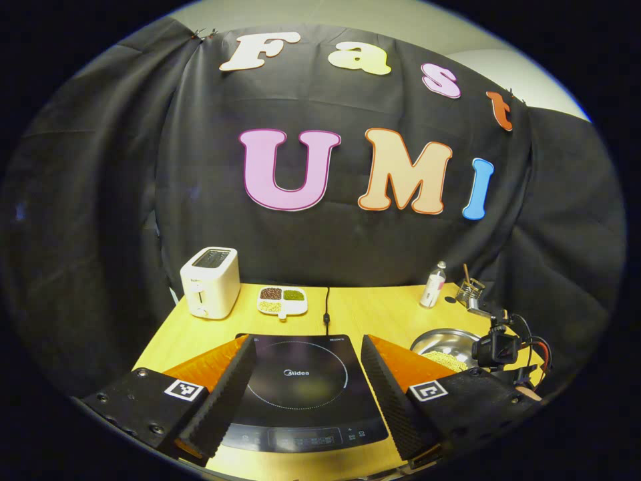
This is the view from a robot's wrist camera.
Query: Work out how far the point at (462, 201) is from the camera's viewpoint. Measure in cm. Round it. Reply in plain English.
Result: The distance from the camera to the point at (462, 201) is 66 cm.
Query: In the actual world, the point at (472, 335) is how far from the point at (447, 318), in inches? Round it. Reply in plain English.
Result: The point at (447, 318) lies at a distance from the point at (472, 335) of about 8 in.
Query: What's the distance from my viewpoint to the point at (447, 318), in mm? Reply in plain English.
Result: The distance from the camera to the point at (447, 318) is 592 mm.
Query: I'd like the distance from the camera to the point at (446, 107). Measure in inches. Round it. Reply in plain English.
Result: The camera is separated from the point at (446, 107) by 21 in.
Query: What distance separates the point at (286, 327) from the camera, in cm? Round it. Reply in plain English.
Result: Looking through the camera, the point at (286, 327) is about 52 cm away.
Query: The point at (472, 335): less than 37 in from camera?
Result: yes
